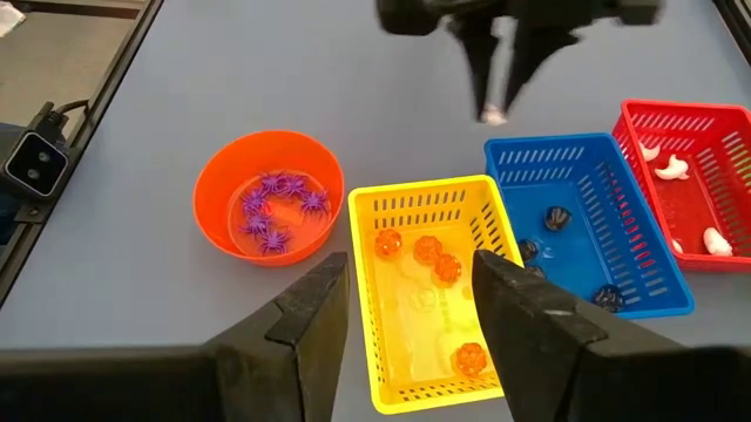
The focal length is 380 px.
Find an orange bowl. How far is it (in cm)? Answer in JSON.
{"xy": [270, 151], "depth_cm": 34.0}
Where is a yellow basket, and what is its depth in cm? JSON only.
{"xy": [420, 322], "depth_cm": 29.3}
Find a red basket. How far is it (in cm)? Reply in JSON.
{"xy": [699, 133], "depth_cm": 35.5}
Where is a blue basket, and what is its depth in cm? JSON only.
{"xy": [567, 171], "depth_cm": 34.7}
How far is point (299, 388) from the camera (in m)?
0.062
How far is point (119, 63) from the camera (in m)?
0.430
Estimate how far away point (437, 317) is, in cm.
29.5
